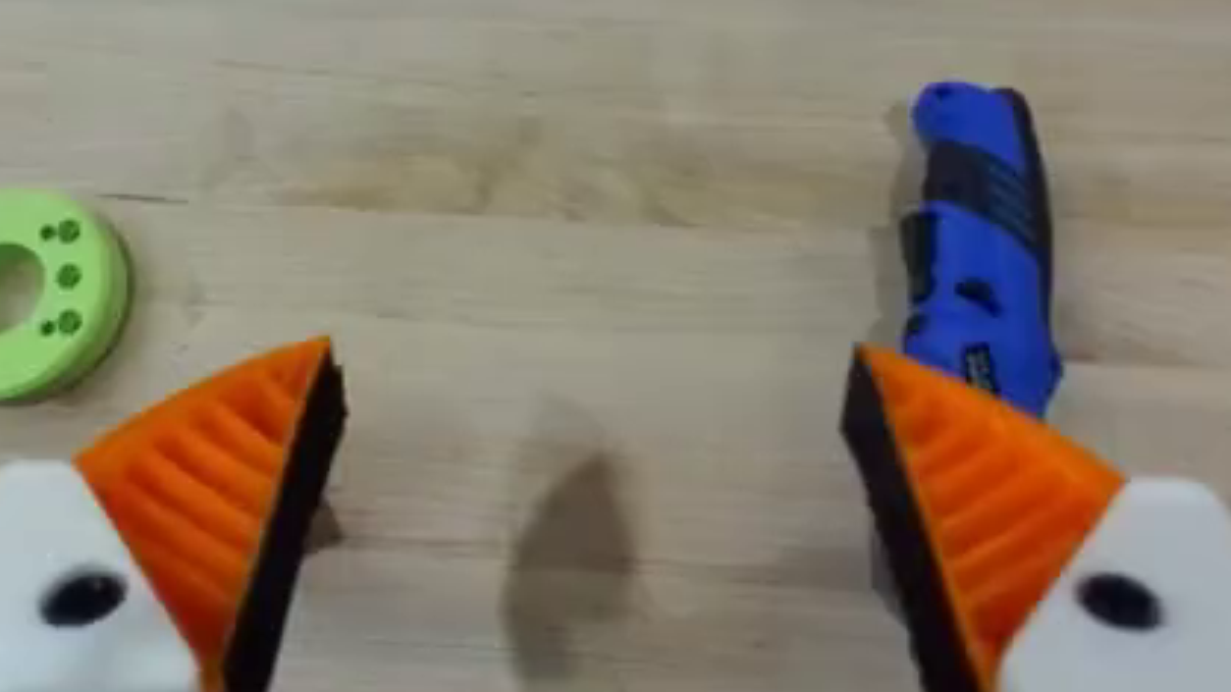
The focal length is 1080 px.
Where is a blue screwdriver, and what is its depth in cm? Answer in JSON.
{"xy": [979, 245], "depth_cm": 39.3}
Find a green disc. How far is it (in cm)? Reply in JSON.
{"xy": [10, 292], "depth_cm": 44.7}
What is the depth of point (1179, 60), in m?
0.449
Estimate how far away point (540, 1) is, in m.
0.478
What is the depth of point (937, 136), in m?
0.415
